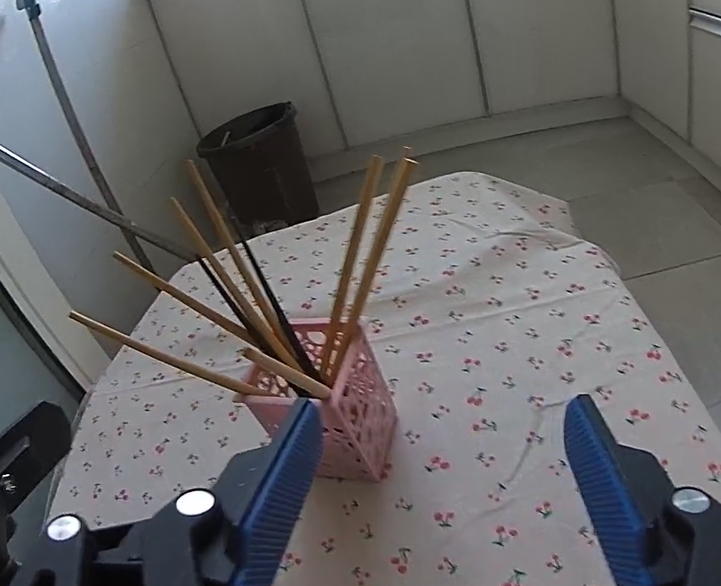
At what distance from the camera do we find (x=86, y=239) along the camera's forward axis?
781 mm

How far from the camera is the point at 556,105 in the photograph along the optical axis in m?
1.225

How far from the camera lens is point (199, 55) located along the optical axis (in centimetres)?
115.4

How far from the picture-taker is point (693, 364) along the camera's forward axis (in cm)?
58.4

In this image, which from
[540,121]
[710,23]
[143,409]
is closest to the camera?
[143,409]

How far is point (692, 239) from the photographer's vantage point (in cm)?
77.5

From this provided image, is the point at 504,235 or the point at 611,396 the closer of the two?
the point at 611,396

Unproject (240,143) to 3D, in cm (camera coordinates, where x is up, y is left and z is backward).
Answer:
(32.7, 27.5, -102.0)

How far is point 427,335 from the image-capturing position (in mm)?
440

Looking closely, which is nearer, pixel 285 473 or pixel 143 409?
pixel 285 473

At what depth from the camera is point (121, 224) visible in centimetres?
70.9

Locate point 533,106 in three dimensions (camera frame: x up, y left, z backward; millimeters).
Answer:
(534, -475, -1230)

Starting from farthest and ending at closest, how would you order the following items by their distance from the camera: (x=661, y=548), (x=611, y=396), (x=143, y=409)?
(x=143, y=409)
(x=611, y=396)
(x=661, y=548)

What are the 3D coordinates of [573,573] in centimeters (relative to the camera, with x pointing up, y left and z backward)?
(-17.5, -12.3, -23.9)

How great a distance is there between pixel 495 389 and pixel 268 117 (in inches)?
41.88

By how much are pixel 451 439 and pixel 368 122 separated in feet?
3.622

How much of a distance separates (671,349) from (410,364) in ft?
1.534

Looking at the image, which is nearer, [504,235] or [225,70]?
[504,235]

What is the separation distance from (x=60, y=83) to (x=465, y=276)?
697 millimetres

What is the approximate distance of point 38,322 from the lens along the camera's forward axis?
51.2cm

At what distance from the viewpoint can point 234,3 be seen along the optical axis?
3.495 feet

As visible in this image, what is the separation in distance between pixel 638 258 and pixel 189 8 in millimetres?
1240

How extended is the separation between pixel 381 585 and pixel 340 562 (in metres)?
0.035
